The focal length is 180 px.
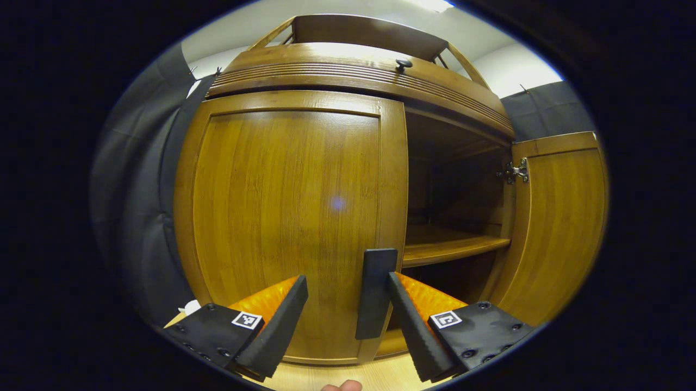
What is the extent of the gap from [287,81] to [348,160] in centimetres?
14.6

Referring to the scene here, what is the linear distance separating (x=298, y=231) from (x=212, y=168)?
126 millimetres

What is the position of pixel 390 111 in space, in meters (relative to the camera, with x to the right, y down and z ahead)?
(0.053, -0.121, 0.183)

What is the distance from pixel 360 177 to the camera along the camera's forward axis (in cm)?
17.7

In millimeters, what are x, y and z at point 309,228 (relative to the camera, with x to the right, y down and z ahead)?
(-38, 35, 168)

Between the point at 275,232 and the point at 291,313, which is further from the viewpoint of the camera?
the point at 275,232

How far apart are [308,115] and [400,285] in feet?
0.67

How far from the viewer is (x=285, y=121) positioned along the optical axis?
163mm

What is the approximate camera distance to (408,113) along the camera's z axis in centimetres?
20.6

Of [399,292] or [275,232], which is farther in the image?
[275,232]

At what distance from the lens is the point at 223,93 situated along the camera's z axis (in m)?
0.15

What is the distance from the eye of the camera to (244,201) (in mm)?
156

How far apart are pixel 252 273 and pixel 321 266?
3.16 inches

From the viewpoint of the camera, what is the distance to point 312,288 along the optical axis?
169 mm

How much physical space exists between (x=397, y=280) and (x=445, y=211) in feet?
1.48

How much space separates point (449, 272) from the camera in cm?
42.2

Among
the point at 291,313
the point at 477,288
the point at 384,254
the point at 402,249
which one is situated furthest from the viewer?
the point at 477,288

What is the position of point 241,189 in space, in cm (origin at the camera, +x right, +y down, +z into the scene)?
(-10.8, -1.0, 15.5)

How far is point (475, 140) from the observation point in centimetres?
25.1

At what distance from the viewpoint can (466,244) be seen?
251 millimetres

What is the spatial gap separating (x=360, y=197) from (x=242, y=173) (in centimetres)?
12.7

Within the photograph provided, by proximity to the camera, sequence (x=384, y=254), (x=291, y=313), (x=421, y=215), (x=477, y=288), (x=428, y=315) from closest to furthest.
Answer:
(x=428, y=315) < (x=291, y=313) < (x=384, y=254) < (x=477, y=288) < (x=421, y=215)

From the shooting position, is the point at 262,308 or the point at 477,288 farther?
the point at 477,288
